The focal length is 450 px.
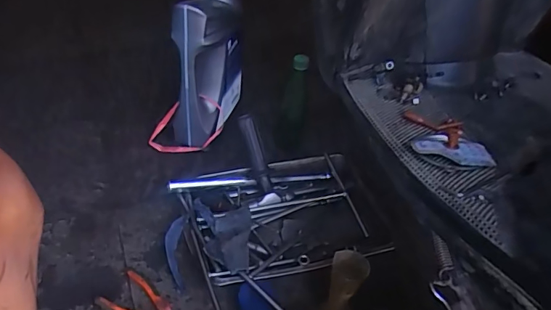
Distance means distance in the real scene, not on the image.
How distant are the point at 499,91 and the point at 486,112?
2.24 inches

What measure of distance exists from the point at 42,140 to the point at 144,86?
270 millimetres

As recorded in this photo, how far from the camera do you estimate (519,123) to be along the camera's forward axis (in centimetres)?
68.0

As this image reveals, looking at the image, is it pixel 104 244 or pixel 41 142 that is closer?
pixel 104 244

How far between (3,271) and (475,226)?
1.460ft

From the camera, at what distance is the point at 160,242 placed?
78.9 cm

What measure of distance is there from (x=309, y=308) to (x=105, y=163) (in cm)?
50.9

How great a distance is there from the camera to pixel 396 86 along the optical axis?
76.2 cm

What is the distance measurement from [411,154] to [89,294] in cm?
54.2

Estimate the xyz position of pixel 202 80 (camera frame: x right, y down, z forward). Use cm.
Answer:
(-14.6, -14.6, 88.8)

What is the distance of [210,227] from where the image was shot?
0.75m

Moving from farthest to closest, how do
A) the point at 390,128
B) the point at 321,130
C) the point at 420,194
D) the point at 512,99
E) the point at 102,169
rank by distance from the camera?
the point at 321,130, the point at 102,169, the point at 512,99, the point at 390,128, the point at 420,194

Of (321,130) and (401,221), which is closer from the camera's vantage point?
(401,221)

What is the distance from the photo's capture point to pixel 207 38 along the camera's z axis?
0.80 meters

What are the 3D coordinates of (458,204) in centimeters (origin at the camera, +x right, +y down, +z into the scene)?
(19.4, 5.5, 51.5)

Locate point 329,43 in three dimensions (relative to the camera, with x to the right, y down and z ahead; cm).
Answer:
(12.9, -27.5, 116.8)

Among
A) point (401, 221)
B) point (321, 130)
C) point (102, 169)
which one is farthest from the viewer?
point (321, 130)

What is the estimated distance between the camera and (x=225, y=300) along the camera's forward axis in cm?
70.1

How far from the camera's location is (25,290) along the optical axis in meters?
0.36

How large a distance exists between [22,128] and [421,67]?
864 millimetres

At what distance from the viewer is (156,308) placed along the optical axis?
2.259 feet

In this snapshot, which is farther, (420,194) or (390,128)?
(390,128)

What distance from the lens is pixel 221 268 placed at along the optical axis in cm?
69.8
